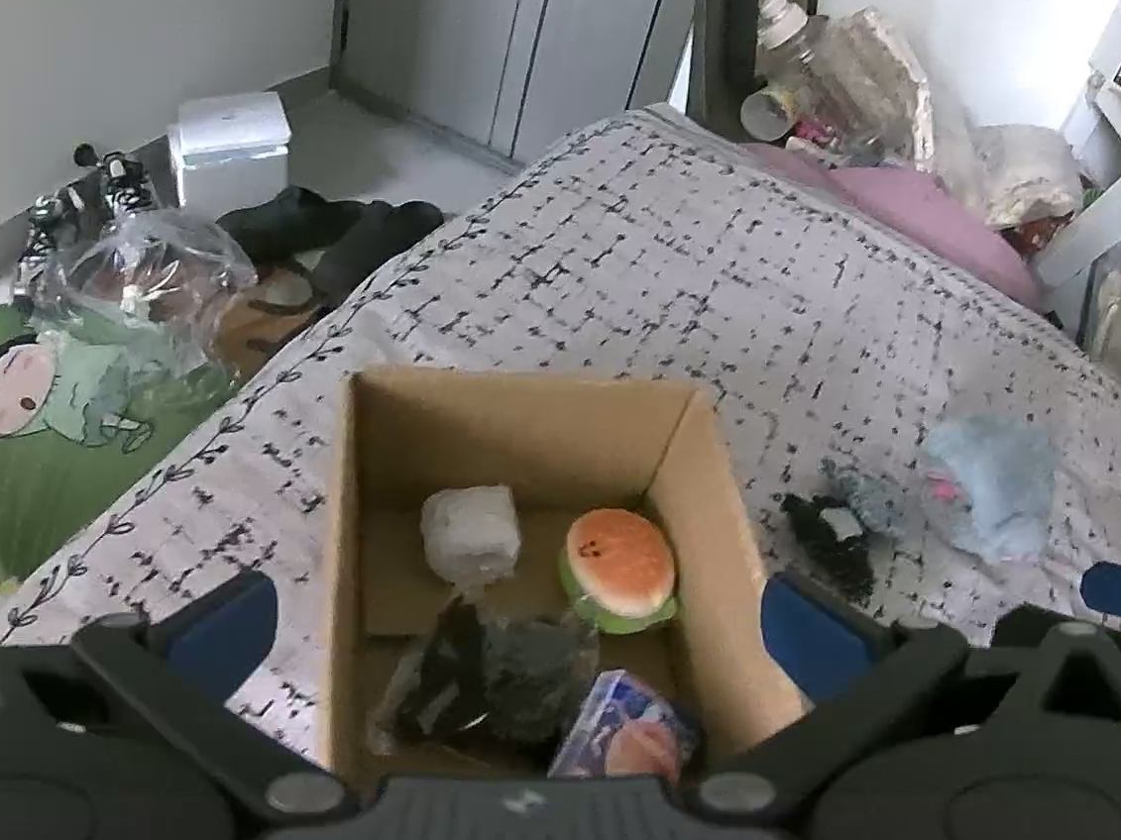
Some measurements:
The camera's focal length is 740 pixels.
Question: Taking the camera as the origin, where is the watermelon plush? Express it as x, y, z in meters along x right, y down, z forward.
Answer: (0.044, 0.069, 0.316)

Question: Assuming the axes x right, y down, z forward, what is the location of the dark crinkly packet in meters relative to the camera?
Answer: (-0.007, 0.109, 0.278)

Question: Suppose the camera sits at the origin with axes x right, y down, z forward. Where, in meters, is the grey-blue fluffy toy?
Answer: (0.274, 0.045, 0.364)

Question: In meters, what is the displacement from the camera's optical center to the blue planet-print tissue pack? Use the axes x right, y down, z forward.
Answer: (0.040, 0.127, 0.258)

